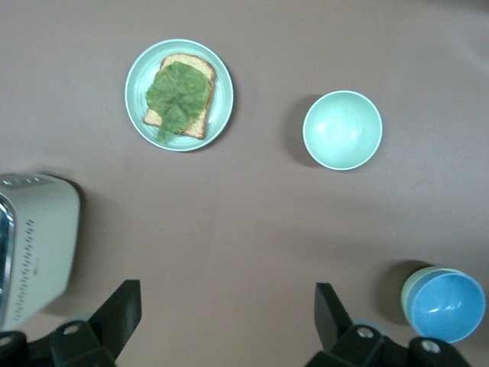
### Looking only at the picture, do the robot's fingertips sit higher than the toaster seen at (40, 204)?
No.

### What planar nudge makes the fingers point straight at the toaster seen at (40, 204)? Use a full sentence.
To line the gripper up with the toaster seen at (40, 204), it should move 32.2 centimetres to the left and 0.7 centimetres up.

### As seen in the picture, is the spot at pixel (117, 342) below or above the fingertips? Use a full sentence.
The spot at pixel (117, 342) appears below the fingertips in the picture.

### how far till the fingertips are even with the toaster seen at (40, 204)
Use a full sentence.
The forward offset of the toaster seen at (40, 204) from the gripper's fingertips along the gripper's pointing direction is 30.8 centimetres.

